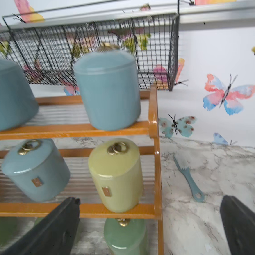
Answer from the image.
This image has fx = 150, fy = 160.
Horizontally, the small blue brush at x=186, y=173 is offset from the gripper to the right.
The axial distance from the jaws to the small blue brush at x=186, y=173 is 29 centimetres.
